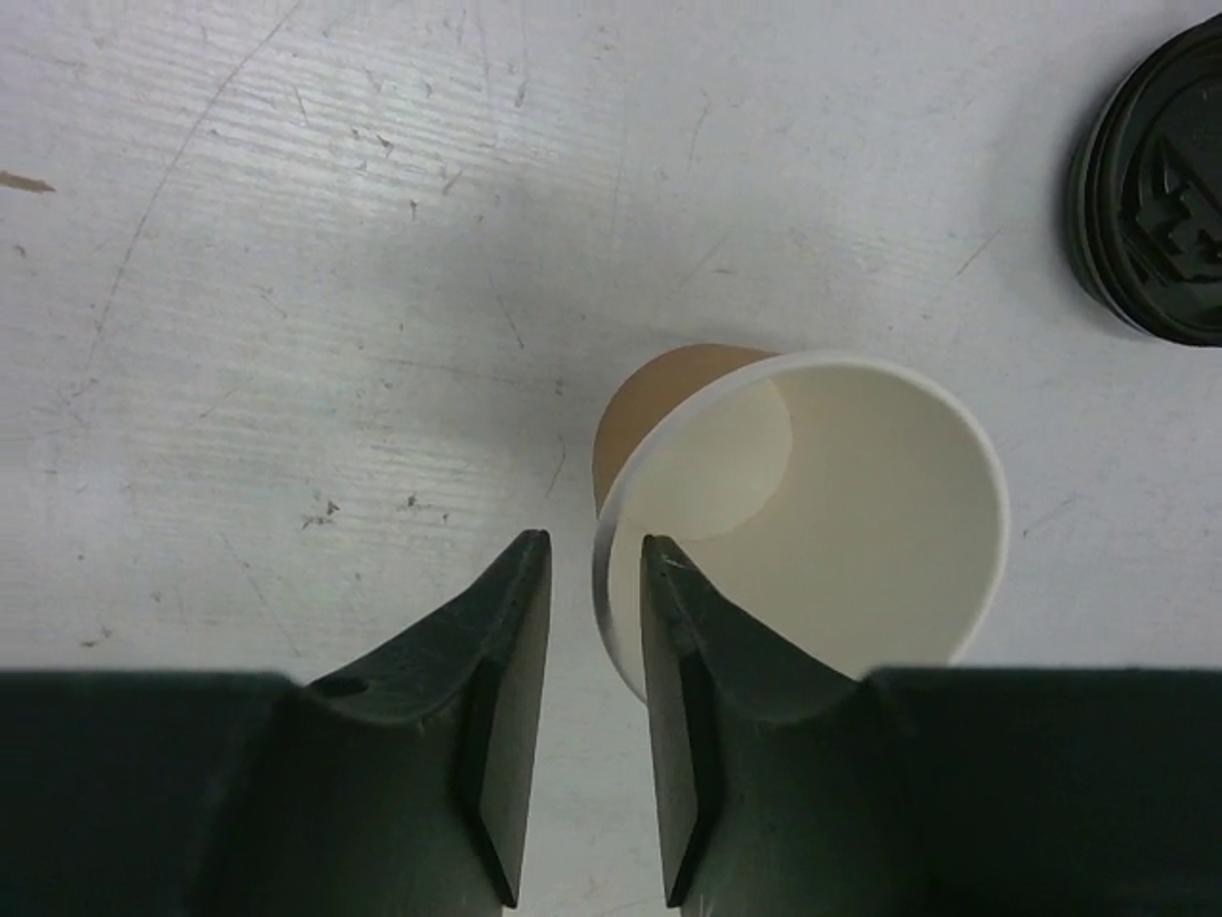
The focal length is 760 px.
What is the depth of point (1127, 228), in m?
0.218
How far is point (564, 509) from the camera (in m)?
0.235
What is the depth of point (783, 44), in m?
0.206
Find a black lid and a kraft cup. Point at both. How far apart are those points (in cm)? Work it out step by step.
Black lid: at (1148, 167), depth: about 21.5 cm
Kraft cup: at (829, 486), depth: about 20.8 cm
Difference across the image: about 13.2 cm
Depth difference = 21.5 - 20.8 = 0.7 cm
Straight-line distance = sqrt(difference across the image^2 + depth difference^2) = sqrt(13.2^2 + 0.7^2) = 13.2 cm
